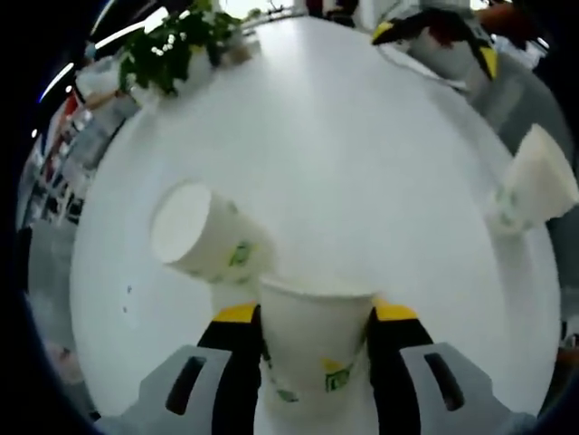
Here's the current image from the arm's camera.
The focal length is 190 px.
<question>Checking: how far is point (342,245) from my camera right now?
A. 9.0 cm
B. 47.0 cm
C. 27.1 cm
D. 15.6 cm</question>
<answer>D</answer>
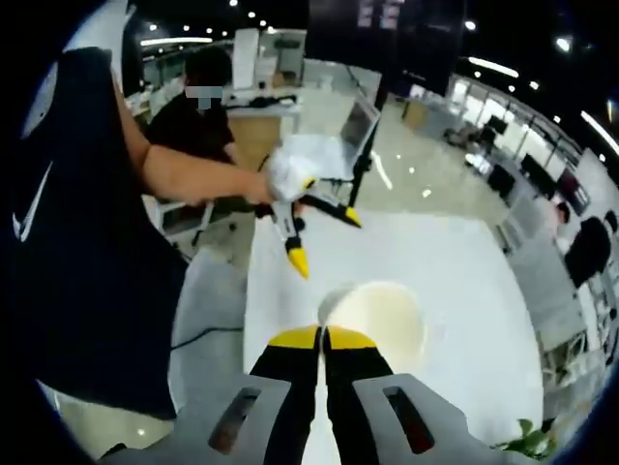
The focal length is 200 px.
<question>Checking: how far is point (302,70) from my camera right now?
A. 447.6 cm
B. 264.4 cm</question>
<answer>A</answer>
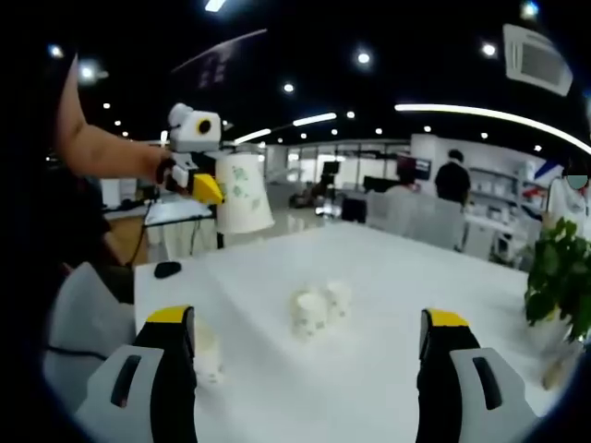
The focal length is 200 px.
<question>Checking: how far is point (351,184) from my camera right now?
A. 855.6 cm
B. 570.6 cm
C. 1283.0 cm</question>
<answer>B</answer>
